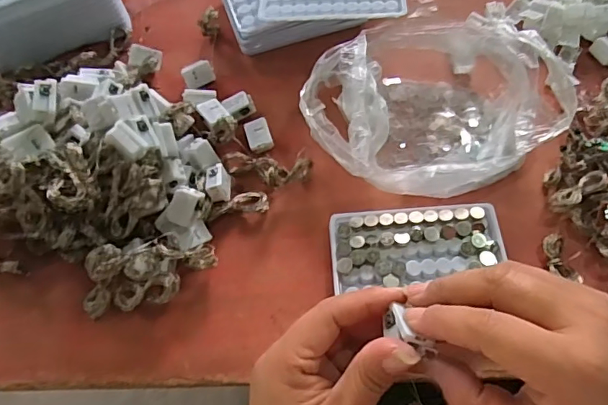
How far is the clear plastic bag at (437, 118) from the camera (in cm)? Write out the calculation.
Opposite edges: (300, 112), (577, 103)
Real size ≈ 23.6 cm
Apparent size = √((577 − 300)² + (112 − 103)²) = 277 px
Focal length ≈ 500 px
Depth = focal length × real size ÷ apparent size = 500 × 23.6 ÷ 277 = 42.6 cm
